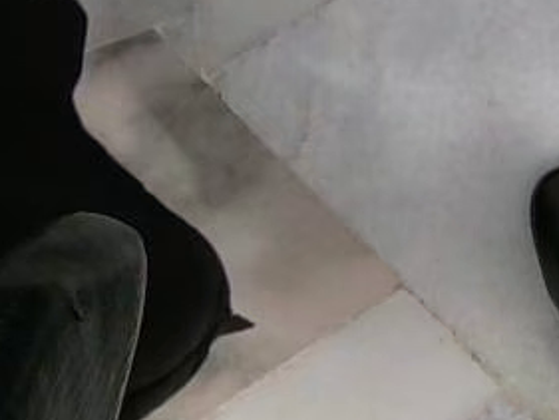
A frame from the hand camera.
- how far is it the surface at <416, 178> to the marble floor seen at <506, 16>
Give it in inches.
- roughly 5.5 inches
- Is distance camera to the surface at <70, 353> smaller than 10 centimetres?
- yes
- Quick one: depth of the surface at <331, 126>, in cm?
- roughly 64.4 centimetres
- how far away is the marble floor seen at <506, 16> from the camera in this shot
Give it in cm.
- roughly 60.4 centimetres
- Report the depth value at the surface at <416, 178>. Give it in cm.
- roughly 62.9 centimetres
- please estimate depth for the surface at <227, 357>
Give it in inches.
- roughly 26.9 inches
